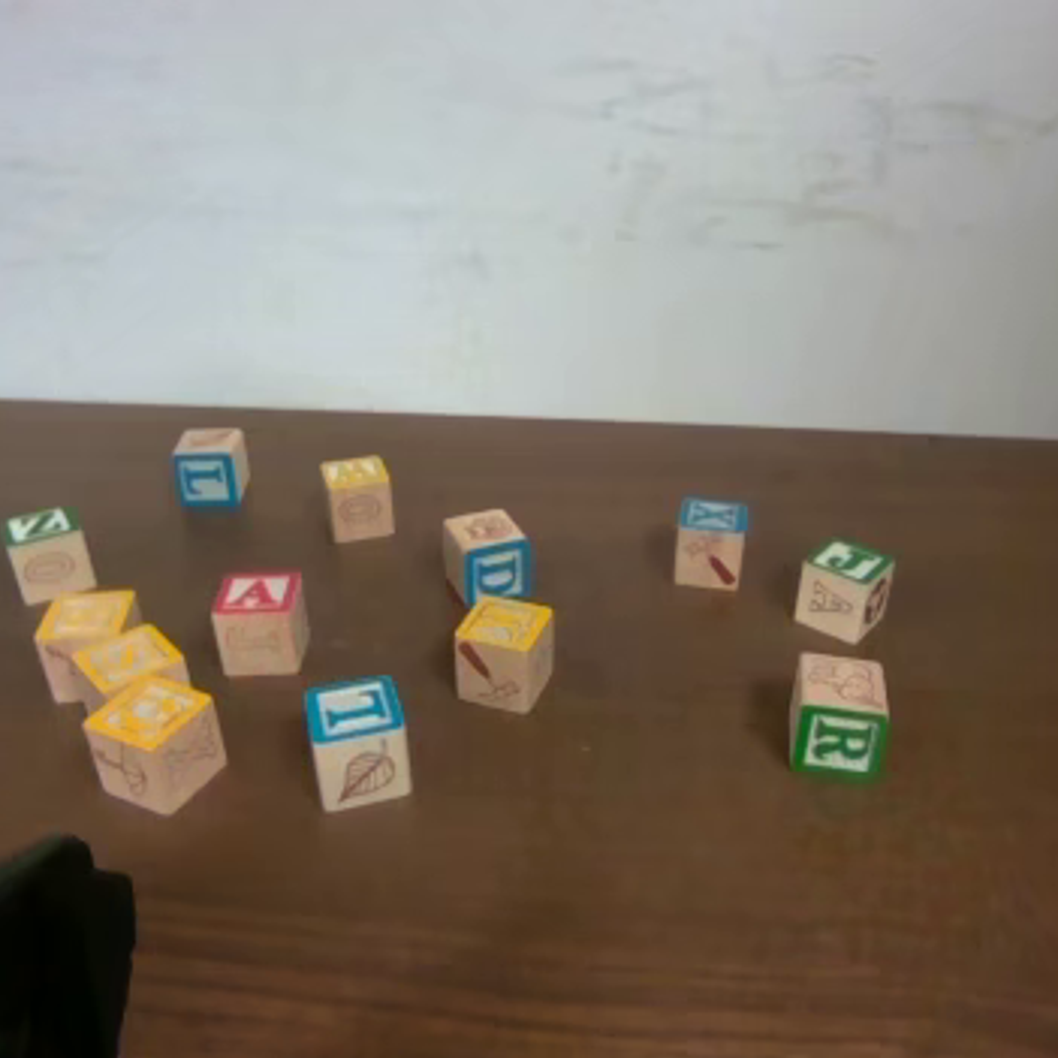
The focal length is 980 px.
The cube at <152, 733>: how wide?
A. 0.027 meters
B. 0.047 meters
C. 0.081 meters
B
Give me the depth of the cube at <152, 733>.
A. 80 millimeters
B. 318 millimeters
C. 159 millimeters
B
